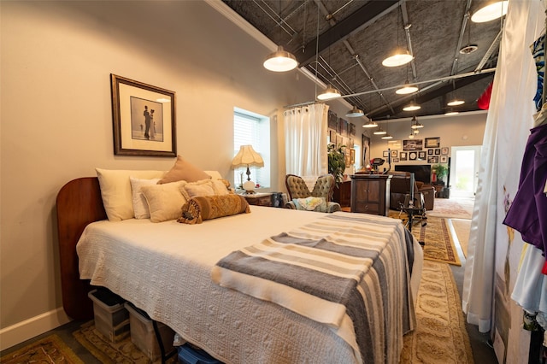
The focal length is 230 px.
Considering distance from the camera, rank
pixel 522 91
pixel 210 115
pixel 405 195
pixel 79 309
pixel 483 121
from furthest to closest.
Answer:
pixel 483 121 → pixel 405 195 → pixel 210 115 → pixel 79 309 → pixel 522 91

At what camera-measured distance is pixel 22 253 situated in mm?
1610

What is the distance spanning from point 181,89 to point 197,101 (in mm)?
226

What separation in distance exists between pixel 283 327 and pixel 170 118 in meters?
2.43

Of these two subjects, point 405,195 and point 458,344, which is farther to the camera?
point 405,195

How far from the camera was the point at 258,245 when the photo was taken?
1.18 m

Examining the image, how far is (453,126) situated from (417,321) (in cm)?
985

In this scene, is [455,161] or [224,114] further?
[455,161]

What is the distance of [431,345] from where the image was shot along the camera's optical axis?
4.84ft

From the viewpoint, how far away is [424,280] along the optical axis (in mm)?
2340

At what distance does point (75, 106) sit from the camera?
183cm

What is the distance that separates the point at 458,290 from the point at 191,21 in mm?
4045

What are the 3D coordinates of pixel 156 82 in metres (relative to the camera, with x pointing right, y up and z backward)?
(-1.22, 1.05, -2.39)

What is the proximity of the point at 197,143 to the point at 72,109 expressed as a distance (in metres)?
1.22

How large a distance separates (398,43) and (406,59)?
84.7 inches

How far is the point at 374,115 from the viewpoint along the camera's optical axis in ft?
33.0

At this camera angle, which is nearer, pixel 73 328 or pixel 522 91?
pixel 522 91

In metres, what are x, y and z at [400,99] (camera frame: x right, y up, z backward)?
(4.68, 3.04, -8.41)

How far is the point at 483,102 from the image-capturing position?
3221 mm

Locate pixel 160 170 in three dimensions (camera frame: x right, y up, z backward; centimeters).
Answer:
(-121, 12, -245)

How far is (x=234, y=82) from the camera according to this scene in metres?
3.36

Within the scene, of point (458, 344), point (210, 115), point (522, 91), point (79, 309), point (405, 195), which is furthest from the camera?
point (405, 195)

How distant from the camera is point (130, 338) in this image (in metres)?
1.58
